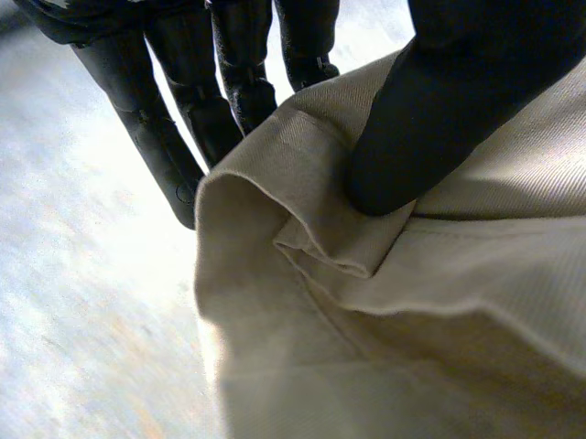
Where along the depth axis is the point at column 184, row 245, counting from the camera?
Close to 726 mm.
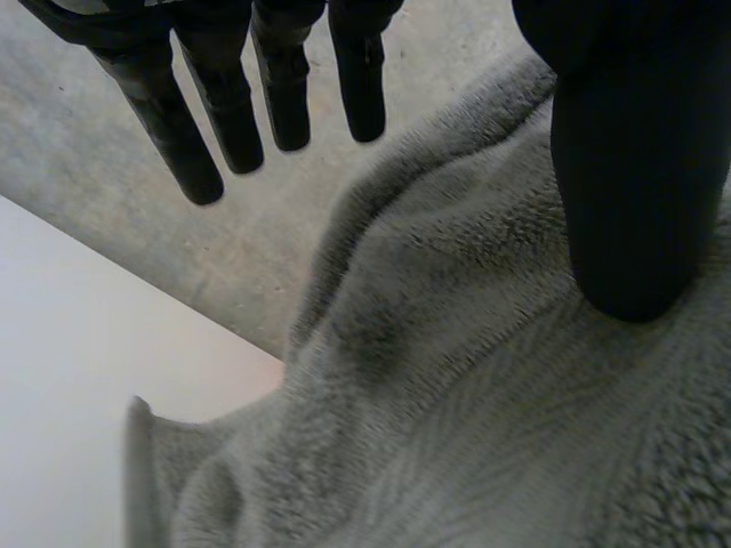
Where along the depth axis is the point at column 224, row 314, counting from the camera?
Close to 495 mm.
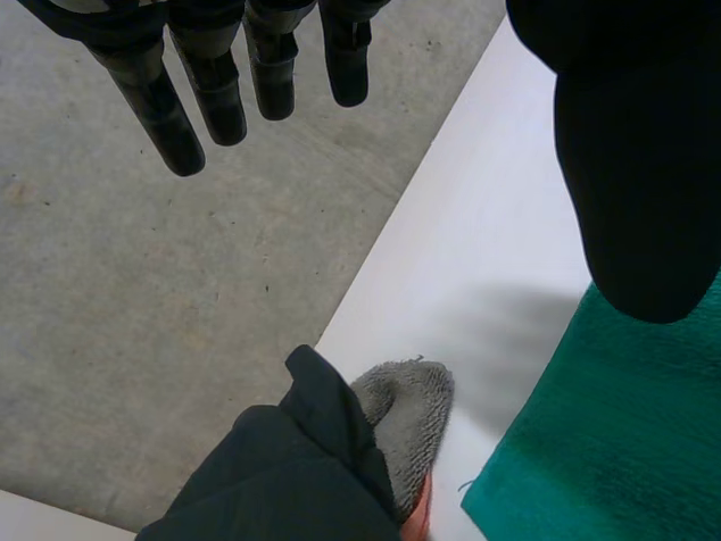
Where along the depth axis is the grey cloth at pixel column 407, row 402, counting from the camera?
Close to 287 mm.
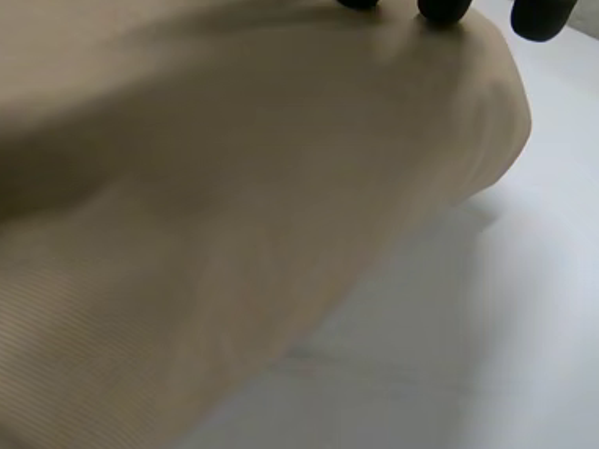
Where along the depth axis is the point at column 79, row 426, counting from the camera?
Close to 84 mm.
